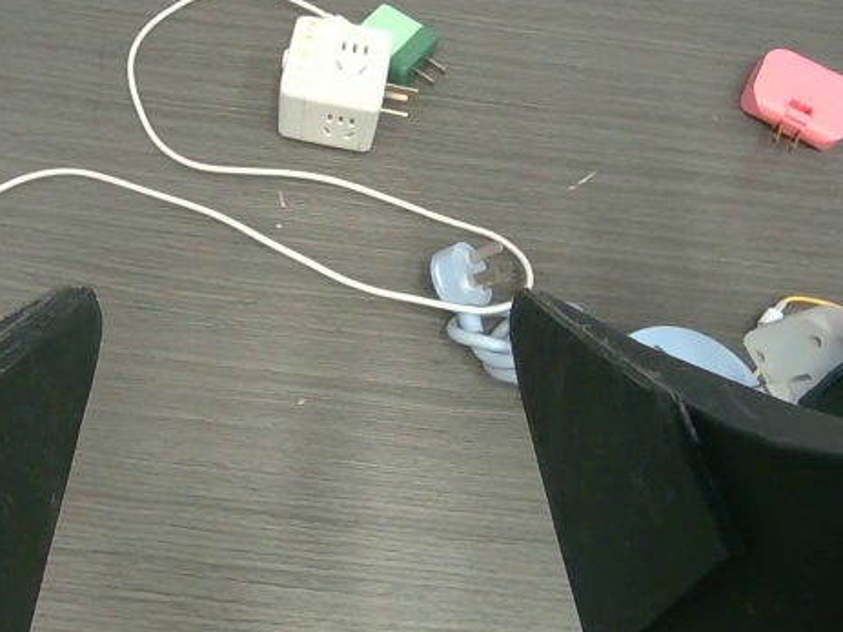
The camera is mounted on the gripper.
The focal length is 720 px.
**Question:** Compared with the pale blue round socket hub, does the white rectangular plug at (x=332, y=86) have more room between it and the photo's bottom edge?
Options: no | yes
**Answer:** yes

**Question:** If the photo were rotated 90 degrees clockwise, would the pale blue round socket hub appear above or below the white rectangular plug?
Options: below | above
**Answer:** below

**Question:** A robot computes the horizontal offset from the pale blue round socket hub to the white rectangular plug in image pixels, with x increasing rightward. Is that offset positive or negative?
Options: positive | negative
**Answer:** negative

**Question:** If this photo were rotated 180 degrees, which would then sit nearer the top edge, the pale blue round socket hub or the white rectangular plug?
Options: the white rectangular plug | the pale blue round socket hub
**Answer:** the pale blue round socket hub

